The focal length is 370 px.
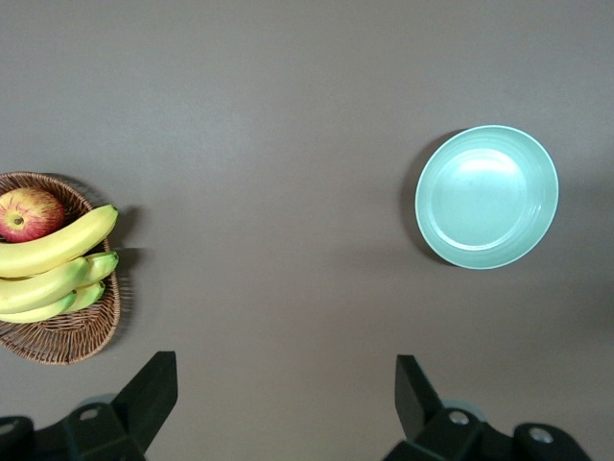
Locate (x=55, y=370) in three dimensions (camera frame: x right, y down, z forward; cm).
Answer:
(-40.0, 21.3, 57.8)

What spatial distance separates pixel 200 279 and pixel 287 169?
0.206 m

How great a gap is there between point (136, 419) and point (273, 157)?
1.426 ft

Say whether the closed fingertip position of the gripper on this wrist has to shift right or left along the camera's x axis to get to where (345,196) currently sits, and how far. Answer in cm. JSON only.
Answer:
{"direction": "right", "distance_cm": 6.1}

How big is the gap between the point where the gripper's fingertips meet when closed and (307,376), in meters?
0.449

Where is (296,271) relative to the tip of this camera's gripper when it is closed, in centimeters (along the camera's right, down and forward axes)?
(-0.9, -0.8, 38.6)

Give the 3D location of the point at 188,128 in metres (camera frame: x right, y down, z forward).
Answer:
(-0.167, -0.146, 0.509)

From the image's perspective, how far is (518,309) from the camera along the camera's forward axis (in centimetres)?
56.5

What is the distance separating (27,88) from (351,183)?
17.99 inches

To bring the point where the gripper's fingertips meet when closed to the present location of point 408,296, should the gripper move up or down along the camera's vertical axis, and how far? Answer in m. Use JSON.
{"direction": "down", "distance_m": 0.031}

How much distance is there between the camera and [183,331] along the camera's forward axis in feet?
1.862

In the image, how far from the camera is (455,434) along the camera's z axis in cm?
9.7

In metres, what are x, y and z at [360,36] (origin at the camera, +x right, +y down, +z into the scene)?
(0.066, -0.261, 0.489)

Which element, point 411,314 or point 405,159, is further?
point 411,314

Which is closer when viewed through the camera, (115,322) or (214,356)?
(115,322)

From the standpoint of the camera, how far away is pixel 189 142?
512mm

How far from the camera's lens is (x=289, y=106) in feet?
1.657

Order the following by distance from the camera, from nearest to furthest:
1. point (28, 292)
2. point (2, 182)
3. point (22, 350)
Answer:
1. point (28, 292)
2. point (2, 182)
3. point (22, 350)

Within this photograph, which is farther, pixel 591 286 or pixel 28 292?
pixel 591 286

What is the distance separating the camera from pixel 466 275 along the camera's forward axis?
0.554 m

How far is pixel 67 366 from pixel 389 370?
505 millimetres

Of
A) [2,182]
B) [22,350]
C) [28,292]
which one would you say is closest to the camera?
[28,292]

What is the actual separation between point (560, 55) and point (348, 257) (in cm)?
39.6

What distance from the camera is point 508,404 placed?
596 millimetres

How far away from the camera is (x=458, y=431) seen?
0.322 feet

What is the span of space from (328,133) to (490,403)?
497 millimetres

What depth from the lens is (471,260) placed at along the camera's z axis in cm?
53.4
